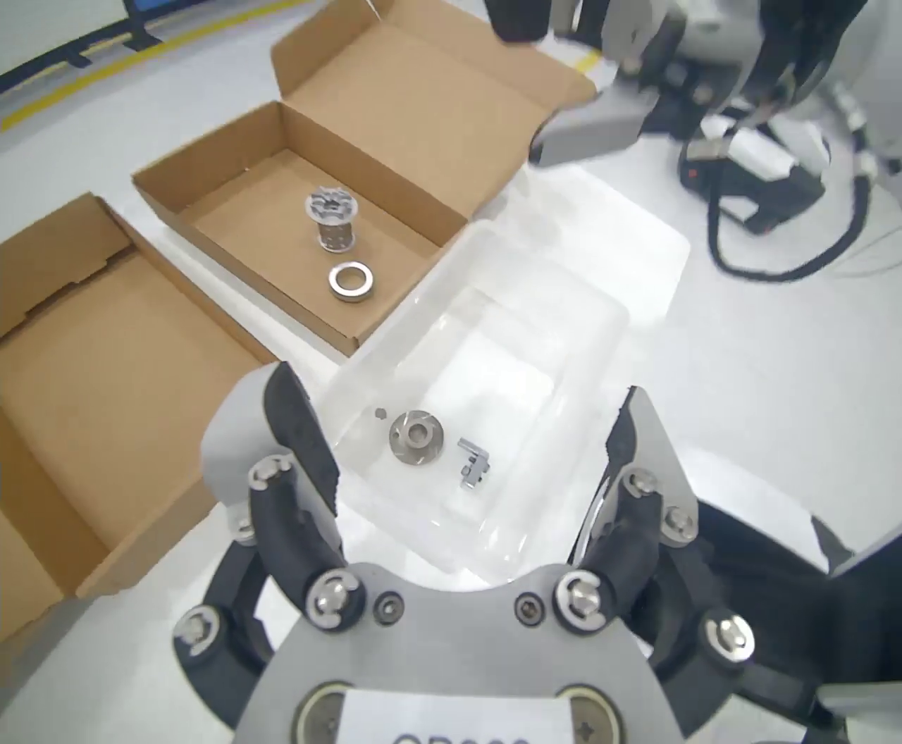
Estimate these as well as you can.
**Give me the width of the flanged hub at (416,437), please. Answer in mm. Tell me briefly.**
Looks like 56 millimetres.

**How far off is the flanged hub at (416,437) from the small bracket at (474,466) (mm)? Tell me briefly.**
Around 67 millimetres, point to point.

